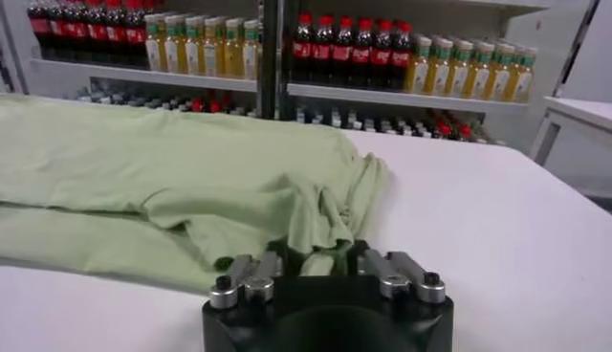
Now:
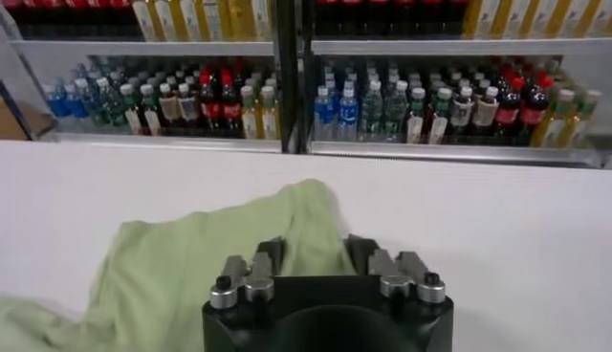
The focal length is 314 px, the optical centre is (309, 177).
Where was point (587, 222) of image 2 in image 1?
[425, 155]
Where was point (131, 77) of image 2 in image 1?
[130, 101]
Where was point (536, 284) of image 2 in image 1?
[387, 168]
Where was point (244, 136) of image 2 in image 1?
hidden
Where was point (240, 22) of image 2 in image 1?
[232, 64]
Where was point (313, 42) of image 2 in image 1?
[289, 85]
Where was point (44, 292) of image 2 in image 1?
[119, 153]
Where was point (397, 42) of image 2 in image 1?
[354, 90]
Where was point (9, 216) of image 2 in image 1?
[86, 129]
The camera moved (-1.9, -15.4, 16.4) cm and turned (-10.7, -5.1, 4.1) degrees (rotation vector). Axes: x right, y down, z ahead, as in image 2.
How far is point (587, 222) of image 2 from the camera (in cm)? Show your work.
In image 1: (425, 155)
Lens distortion: small
Corrected for the turn = (425, 155) rotated by (10.7, 5.1, -4.1) degrees = (458, 82)
Shift in y = 82 − 222 = -140 px
Pixels from centre = 82 − 177 = -95 px
Depth = (focal length × move down − pixels from centre × move ahead) / shift = (314 × (-15.4) − (-95) × 16.4) / (-140) = (-4835.6 − (-1558)) / (-140) = -3277.6 / (-140) = 23.4 cm
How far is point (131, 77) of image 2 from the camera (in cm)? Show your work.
In image 1: (130, 101)
Lens distortion: small
Corrected for the turn = (130, 101) rotated by (10.7, 5.1, -4.1) degrees = (149, 53)
Shift in y = 53 − 77 = -24 px
Pixels from centre = 53 − 177 = -124 px
Depth = (focal length × move down − pixels from centre × move ahead) / shift = (314 × (-15.4) − (-124) × 16.4) / (-24) = (-4835.6 − (-2033.6)) / (-24) = -2802 / (-24) = 116.8 cm
